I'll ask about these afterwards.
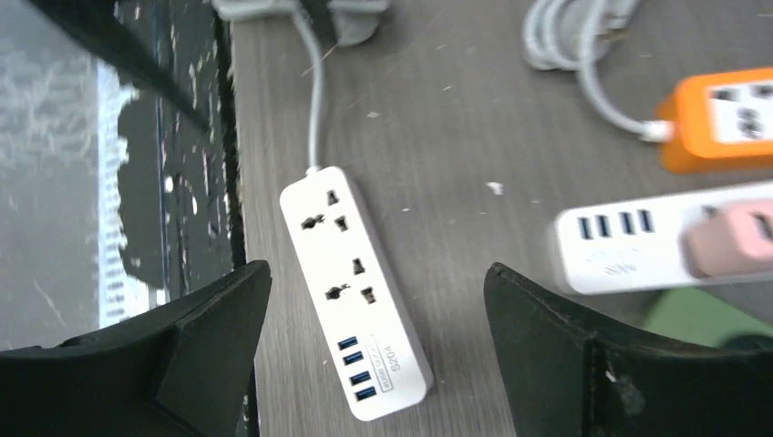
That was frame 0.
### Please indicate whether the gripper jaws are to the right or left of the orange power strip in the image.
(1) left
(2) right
(1)

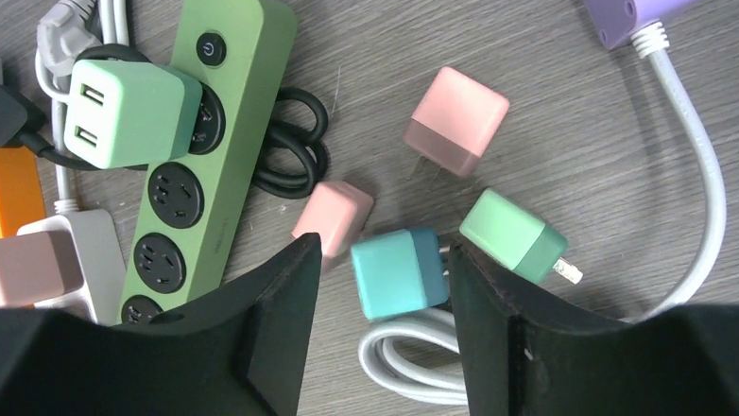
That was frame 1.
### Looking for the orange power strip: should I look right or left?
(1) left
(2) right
(1)

